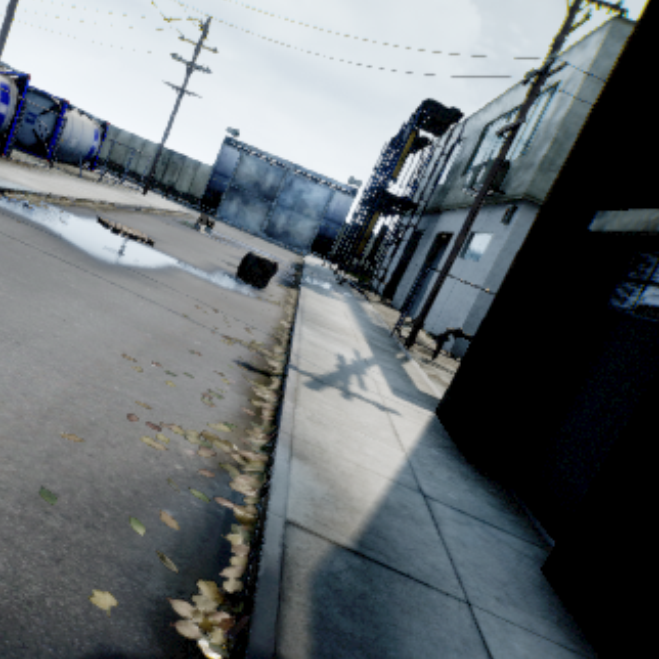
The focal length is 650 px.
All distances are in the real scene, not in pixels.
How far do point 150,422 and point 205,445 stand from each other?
523 millimetres

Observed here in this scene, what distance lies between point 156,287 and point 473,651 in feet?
30.1

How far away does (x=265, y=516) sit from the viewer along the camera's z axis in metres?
4.51

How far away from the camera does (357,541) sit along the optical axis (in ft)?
15.6

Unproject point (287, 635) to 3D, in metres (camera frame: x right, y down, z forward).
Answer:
(-0.22, 1.53, 3.27)

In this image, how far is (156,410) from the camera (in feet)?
19.4

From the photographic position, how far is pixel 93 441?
4.71 meters

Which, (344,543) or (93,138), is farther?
(93,138)

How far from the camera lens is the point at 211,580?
3.76m

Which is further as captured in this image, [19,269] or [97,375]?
[19,269]

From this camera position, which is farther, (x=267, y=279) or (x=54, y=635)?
(x=267, y=279)

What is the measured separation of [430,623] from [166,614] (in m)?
1.69

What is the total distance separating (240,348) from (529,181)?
1285 cm

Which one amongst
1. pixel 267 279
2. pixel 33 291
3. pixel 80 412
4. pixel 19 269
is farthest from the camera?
pixel 267 279

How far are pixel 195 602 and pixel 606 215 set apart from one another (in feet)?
20.9

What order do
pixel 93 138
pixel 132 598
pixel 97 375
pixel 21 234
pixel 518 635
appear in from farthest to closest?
1. pixel 93 138
2. pixel 21 234
3. pixel 97 375
4. pixel 518 635
5. pixel 132 598

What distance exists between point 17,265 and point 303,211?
46135 millimetres

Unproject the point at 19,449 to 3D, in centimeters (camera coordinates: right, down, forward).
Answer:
(-207, 81, 407)

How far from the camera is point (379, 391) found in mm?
10469

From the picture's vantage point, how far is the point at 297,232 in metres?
54.3

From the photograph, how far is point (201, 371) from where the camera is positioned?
7844 millimetres

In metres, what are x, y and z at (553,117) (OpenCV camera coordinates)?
(6.19, -6.05, 20.44)

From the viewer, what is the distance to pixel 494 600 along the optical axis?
16.1 ft
